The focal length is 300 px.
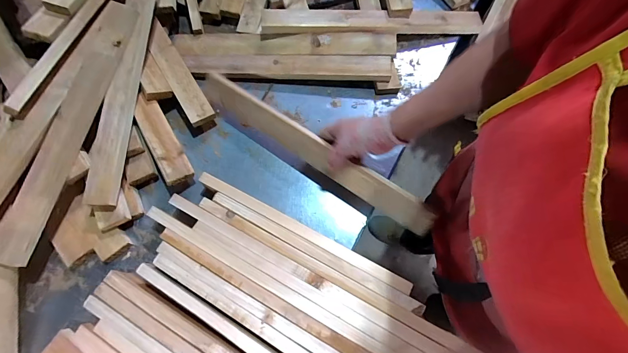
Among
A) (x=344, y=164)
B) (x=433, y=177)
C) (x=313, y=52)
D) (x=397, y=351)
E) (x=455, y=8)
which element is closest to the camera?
(x=397, y=351)

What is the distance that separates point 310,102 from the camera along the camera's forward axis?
65.9 cm

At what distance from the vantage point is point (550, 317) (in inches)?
7.44

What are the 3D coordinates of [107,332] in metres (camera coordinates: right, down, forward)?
(-0.311, 0.236, 0.448)

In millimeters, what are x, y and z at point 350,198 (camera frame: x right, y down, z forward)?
(69, 42, 571)

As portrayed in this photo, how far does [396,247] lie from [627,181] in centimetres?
112.2

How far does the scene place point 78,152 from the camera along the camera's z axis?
21.20 inches

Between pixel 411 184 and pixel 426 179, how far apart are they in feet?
0.239

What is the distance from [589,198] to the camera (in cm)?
15.6

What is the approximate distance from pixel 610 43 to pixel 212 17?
0.781 m

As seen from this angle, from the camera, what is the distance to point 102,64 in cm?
55.4

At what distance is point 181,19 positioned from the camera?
2.479 feet

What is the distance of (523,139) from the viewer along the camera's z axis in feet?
0.717

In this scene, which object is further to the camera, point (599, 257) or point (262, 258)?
point (262, 258)

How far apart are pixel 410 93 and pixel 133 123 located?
1.877ft

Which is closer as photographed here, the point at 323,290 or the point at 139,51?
the point at 323,290

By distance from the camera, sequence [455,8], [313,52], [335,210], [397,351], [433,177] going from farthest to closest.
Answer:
1. [433,177]
2. [455,8]
3. [313,52]
4. [335,210]
5. [397,351]

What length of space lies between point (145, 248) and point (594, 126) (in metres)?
0.619

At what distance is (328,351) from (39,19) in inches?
32.06

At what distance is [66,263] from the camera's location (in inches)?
20.64

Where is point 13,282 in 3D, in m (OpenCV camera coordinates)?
(-0.499, 0.176, 0.494)

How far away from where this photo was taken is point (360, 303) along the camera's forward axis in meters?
0.451
